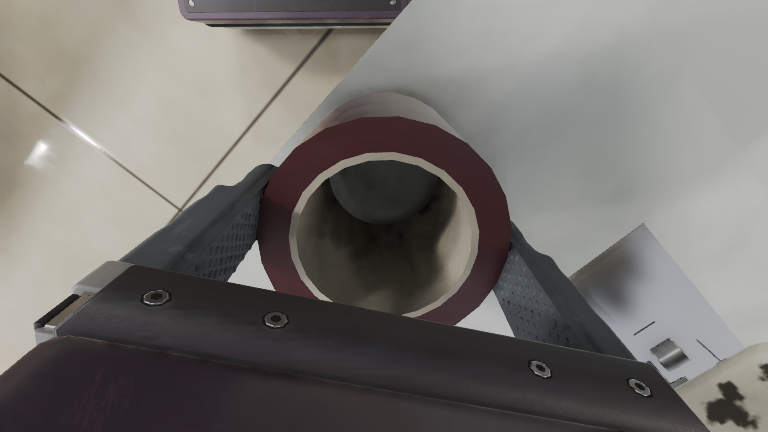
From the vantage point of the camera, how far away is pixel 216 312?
65mm

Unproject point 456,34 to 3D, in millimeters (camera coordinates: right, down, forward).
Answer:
(43, -107, 221)

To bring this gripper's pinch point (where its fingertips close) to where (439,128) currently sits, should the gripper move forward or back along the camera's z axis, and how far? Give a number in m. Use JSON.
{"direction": "back", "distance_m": 0.051}

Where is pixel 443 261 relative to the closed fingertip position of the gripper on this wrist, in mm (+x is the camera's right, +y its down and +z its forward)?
(29, 24, -3)

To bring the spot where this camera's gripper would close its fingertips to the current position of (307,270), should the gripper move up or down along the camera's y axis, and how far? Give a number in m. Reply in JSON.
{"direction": "down", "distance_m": 0.025}

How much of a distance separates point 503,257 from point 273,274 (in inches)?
3.83

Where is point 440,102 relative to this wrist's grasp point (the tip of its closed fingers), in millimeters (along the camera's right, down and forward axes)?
(36, -70, 50)

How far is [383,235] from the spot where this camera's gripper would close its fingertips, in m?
0.059

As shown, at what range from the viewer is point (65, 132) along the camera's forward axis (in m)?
0.956

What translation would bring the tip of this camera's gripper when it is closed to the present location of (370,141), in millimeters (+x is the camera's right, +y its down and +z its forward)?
(-5, -26, -49)

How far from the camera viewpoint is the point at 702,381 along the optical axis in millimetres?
215

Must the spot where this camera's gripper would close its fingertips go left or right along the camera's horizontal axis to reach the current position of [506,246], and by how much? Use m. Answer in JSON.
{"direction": "right", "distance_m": 0.050}

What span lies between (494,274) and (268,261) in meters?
0.096

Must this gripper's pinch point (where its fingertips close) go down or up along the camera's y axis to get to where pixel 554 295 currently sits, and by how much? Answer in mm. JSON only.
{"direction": "down", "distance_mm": 28}

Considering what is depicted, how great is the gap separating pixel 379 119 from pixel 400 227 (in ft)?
0.410

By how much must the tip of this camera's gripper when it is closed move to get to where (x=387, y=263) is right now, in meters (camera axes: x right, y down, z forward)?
(0.002, 0.028, 0.024)

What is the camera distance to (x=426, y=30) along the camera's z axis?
220mm

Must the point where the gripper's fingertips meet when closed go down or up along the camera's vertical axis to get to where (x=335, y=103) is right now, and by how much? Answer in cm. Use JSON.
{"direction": "up", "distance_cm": 7.0}

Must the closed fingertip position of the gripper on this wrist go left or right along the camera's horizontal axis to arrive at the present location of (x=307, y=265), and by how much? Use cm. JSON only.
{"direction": "left", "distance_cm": 3.3}

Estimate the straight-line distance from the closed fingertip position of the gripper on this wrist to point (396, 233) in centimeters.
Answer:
6.0
